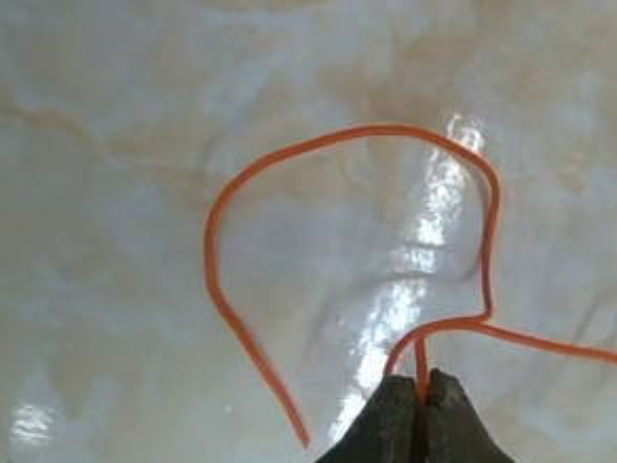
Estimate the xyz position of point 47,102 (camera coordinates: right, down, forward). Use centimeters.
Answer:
(-4.8, -2.3, 16.1)

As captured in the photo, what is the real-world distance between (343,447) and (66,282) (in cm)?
8.5

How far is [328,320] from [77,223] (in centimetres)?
5.6

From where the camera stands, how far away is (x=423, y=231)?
0.183 metres

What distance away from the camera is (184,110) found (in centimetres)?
16.7

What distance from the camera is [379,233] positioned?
7.13 inches

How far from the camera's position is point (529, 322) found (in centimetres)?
19.5

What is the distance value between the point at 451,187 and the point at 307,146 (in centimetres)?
3.4

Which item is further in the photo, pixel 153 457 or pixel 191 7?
pixel 153 457

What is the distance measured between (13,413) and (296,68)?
0.298 feet

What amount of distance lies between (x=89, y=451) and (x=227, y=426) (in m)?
0.029

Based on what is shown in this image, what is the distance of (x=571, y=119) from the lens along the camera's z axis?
18.4 cm

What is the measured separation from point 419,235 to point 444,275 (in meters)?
0.012

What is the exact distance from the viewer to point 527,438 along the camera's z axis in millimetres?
204

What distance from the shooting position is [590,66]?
182 millimetres

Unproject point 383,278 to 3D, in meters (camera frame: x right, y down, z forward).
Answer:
(0.017, 0.010, 0.184)

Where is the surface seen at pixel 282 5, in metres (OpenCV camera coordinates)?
(-0.005, -0.044, 0.165)

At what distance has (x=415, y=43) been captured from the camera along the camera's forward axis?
6.78 inches

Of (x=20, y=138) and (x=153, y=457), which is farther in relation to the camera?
(x=153, y=457)

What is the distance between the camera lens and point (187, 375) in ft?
0.592
